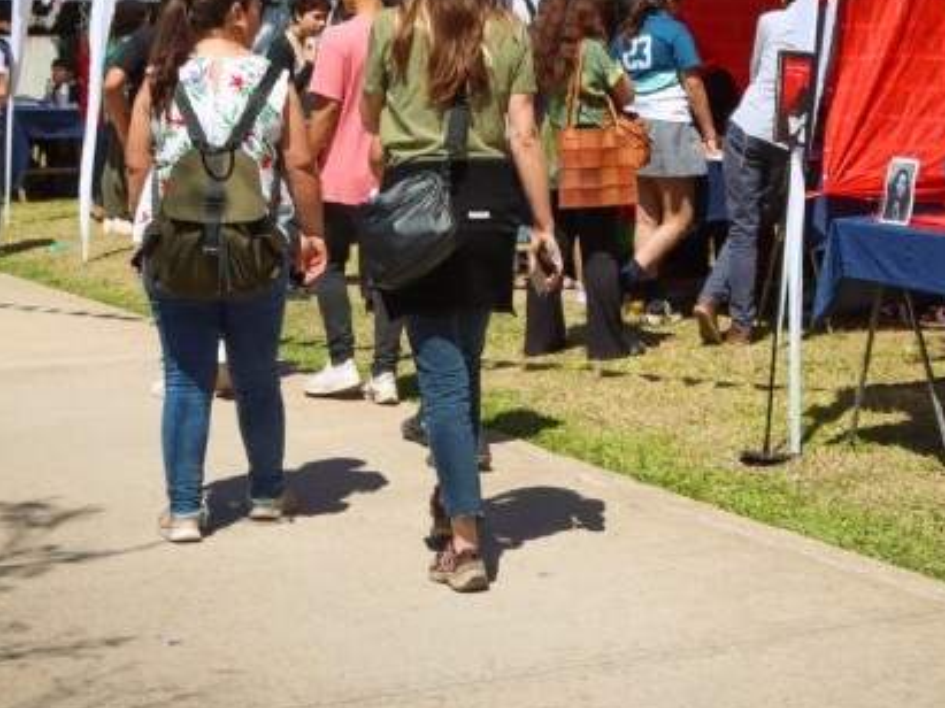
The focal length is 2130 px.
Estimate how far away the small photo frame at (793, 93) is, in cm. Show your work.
Endpoints: (795, 49), (790, 148)
Real size ≈ 37.2 cm
Apparent size = √((795 − 790)² + (148 − 49)²) = 99 px
Distance from the camera = focal length × real size ÷ apparent size = 2130 × 37.2 ÷ 99 = 800.4 cm
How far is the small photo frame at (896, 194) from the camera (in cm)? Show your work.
Endpoints: (904, 156), (893, 224)
Real size ≈ 26.4 cm
Apparent size = √((904 − 893)² + (224 − 156)²) = 69 px
Distance from the camera = focal length × real size ÷ apparent size = 2130 × 26.4 ÷ 69 = 815.0 cm
